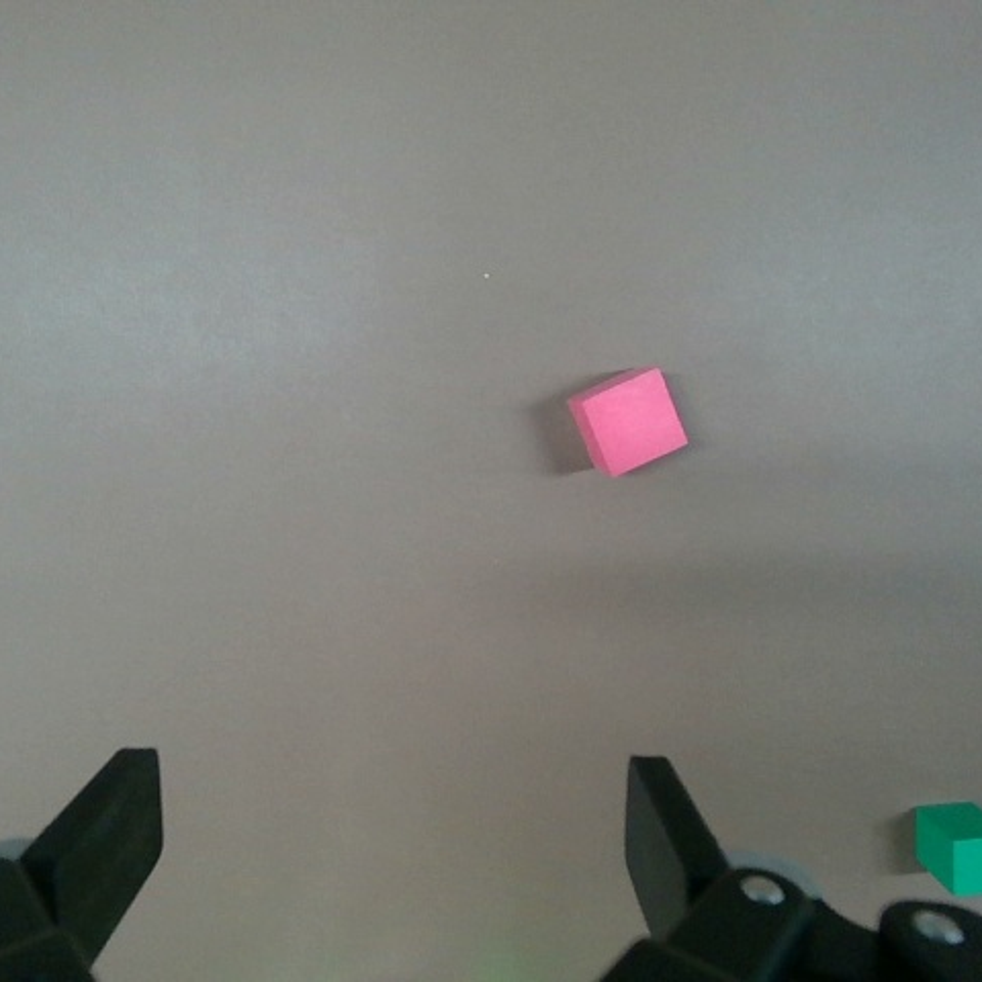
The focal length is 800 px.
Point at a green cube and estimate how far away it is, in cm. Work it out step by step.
Position in the image: (962, 843)
Edge pixels: (965, 802), (965, 895)
Span in pixels = 895 - 802 = 93 px
Real span: about 7.2 cm
Depth = focal length * real span / span in pixels = 800 * 7.2 / 93 = 61.9 cm
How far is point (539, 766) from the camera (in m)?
0.663
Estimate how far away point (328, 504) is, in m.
0.627
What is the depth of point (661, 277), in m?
0.603
